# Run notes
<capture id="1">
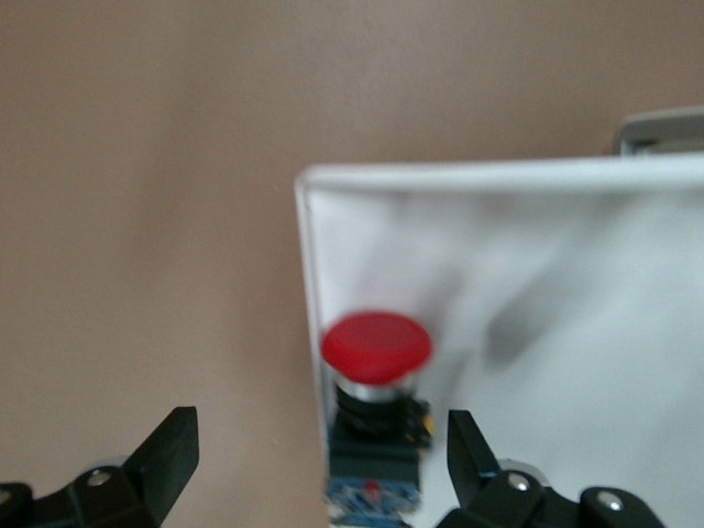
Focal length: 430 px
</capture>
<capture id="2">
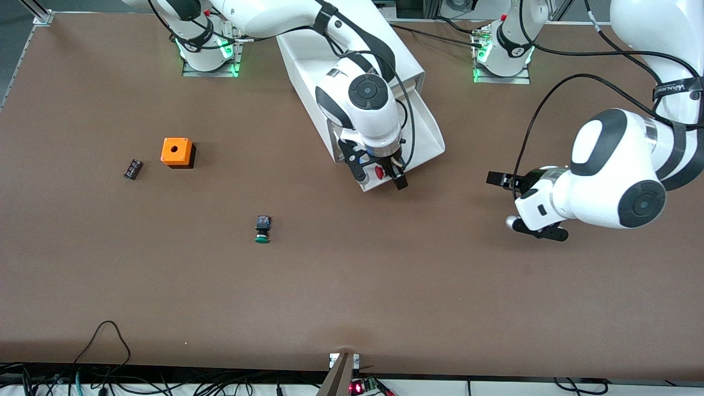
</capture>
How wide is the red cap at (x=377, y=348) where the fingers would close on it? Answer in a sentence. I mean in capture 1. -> The red cap at (x=377, y=348) has a width of 0.050 meters.
